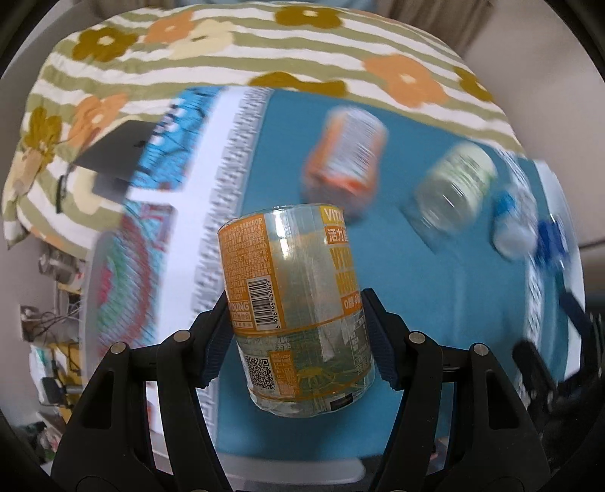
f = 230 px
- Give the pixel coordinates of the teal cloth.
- <434, 302>
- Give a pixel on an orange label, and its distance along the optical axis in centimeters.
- <246, 268>, 8.2 cm
